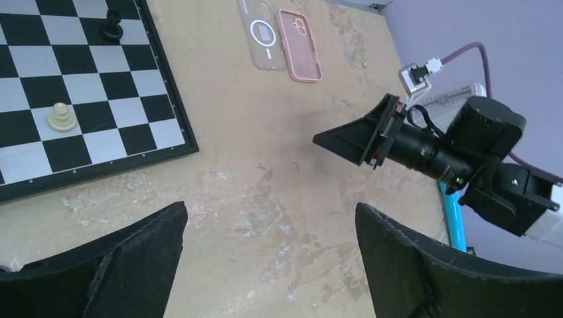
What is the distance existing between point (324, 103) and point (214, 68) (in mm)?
233

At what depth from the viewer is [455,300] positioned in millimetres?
62

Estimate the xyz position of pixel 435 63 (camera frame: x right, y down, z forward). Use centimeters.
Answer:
(19.4, -12.8, 36.7)

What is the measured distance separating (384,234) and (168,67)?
37.9cm

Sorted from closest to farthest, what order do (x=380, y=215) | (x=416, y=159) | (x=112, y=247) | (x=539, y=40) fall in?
(x=112, y=247) < (x=380, y=215) < (x=416, y=159) < (x=539, y=40)

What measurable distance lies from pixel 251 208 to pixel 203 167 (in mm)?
95

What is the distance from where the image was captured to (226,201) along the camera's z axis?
0.411 meters

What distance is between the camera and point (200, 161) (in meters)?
0.404

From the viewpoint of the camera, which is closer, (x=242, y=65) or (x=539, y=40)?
(x=242, y=65)

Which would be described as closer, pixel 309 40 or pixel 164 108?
pixel 164 108

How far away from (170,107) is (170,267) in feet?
0.971

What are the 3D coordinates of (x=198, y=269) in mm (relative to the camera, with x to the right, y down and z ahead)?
(-114, 140, 367)

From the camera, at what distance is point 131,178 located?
348 millimetres

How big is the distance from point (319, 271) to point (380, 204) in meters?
0.216

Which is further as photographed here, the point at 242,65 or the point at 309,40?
the point at 309,40

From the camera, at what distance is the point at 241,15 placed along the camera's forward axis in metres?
0.512

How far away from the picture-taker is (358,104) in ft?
2.118

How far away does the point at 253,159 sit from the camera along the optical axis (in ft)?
1.490

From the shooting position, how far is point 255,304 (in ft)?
1.311

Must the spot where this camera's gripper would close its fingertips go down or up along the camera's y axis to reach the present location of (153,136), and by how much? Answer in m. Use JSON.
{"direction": "up", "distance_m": 0.055}

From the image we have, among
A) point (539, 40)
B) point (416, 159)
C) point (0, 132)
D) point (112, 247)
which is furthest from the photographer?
point (539, 40)

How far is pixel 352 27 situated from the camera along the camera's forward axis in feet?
2.323

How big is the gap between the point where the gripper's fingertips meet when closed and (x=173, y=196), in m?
0.264

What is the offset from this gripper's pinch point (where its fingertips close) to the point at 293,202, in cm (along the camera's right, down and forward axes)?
(2.0, 4.4, 32.9)

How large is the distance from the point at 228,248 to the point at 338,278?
0.697ft

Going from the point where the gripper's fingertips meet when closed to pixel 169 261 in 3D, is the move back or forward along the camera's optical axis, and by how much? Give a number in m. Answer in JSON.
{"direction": "back", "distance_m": 0.024}

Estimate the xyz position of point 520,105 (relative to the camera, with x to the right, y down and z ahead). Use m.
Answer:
(0.530, -0.128, 0.636)
